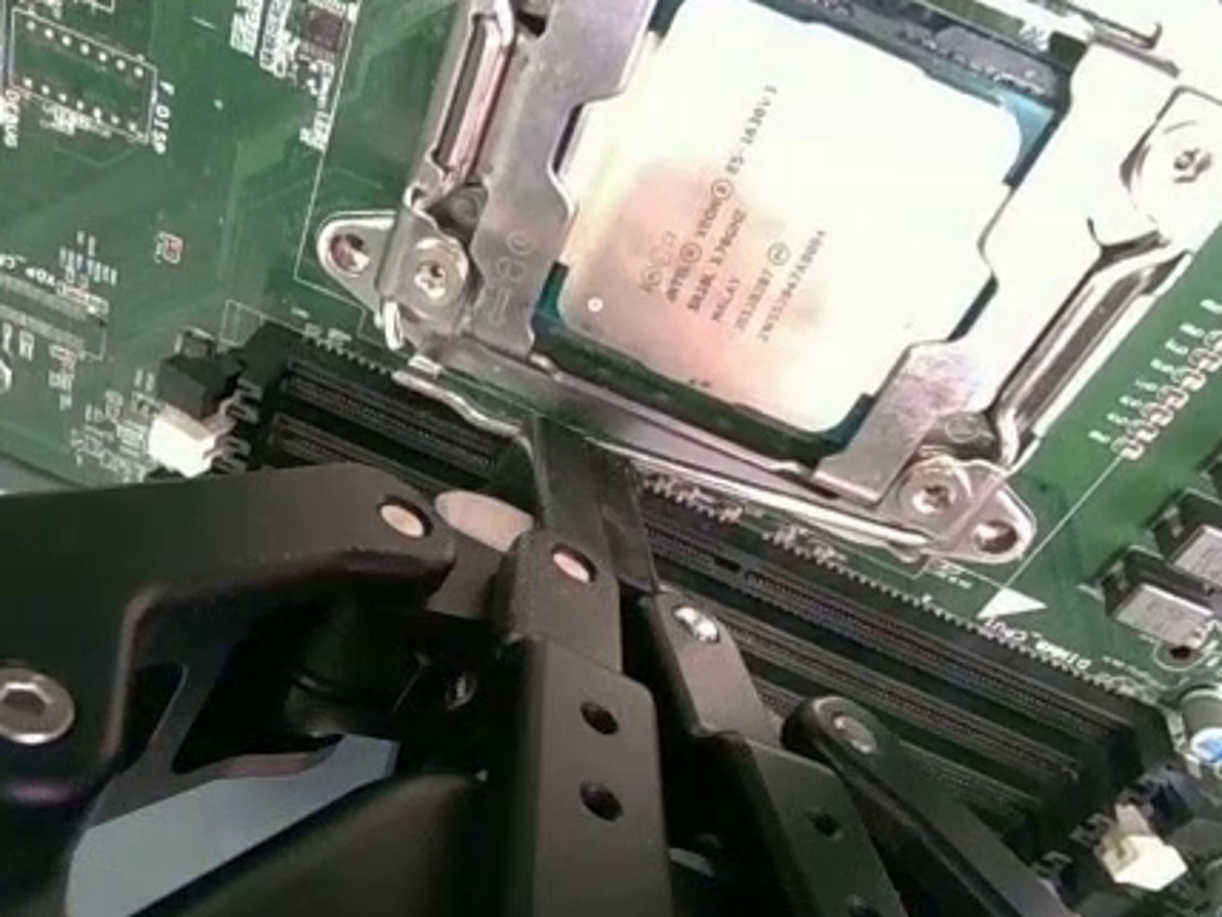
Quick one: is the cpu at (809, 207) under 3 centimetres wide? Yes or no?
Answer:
no
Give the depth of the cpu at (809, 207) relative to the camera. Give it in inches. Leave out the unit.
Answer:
5.0
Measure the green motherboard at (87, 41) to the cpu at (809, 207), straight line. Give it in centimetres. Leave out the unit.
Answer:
9.4
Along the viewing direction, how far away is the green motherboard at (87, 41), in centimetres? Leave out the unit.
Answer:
14.5
